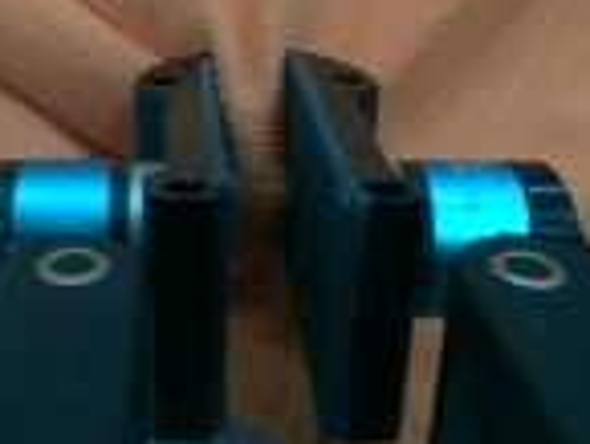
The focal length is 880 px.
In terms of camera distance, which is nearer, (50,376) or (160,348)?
(50,376)

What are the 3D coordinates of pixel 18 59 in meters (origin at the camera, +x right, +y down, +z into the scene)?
(-0.035, -0.020, 0.106)

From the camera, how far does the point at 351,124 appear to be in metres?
0.092

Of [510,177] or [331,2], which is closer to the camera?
[510,177]

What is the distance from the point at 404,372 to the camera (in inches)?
3.49

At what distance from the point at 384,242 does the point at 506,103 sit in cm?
7.2

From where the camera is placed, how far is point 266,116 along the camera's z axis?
4.36 inches

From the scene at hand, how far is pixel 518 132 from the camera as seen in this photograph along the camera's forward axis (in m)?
0.145

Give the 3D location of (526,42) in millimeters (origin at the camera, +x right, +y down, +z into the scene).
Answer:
(38, -30, 152)

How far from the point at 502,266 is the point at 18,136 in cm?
6.1

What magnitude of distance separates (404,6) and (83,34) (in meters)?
0.052

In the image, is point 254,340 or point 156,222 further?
point 254,340

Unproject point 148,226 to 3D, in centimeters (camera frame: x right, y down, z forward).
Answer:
(-1.3, 0.0, 7.9)

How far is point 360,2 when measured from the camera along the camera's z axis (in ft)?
0.432

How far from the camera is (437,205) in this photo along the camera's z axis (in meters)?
0.087

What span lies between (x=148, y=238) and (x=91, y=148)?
38 millimetres

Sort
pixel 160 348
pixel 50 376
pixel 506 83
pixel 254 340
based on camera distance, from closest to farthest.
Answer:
pixel 50 376
pixel 160 348
pixel 254 340
pixel 506 83

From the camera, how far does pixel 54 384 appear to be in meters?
0.059

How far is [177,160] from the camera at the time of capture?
0.083m

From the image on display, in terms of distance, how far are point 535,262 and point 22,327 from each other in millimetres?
43

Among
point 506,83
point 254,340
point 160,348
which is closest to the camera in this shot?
point 160,348

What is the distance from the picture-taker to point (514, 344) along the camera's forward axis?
6.8cm

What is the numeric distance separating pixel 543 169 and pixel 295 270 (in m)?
0.029
